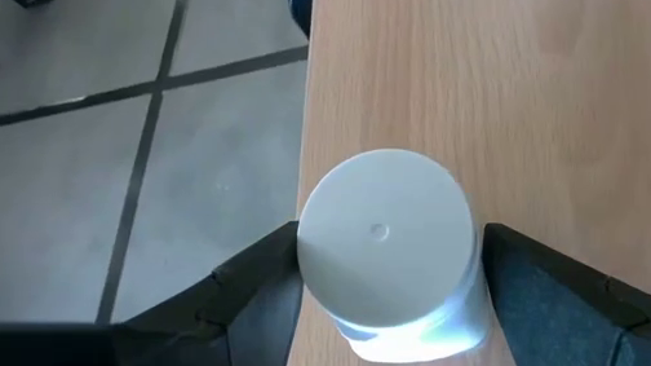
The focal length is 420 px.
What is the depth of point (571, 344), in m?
0.071
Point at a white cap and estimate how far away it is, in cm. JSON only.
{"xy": [389, 246], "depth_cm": 8.5}
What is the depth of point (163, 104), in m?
1.808
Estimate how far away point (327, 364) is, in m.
0.165
